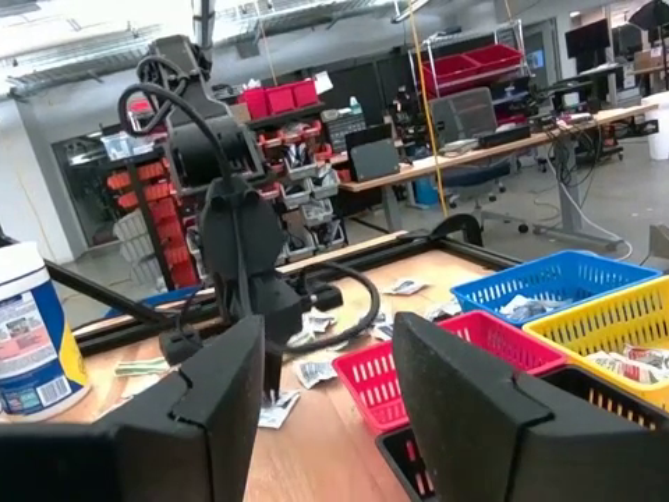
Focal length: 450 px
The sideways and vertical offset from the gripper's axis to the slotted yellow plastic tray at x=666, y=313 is 32.5 centimeters right and 13.0 centimeters down.
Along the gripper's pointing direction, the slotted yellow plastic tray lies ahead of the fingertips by 25.2 centimeters.
